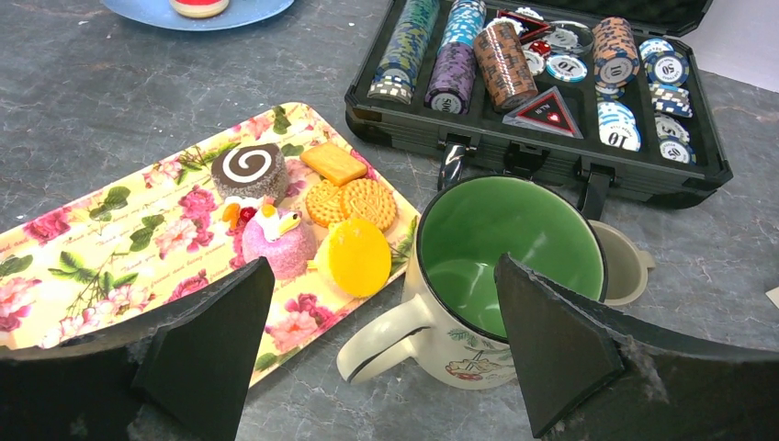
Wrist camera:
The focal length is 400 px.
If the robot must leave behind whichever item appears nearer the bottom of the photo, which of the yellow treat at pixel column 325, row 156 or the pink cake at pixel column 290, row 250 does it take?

The yellow treat

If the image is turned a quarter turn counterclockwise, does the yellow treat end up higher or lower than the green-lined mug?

Lower

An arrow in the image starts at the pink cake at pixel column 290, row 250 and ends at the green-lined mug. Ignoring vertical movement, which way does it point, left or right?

Right

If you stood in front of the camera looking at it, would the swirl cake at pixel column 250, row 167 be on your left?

No

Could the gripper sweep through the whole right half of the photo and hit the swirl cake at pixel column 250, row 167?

No

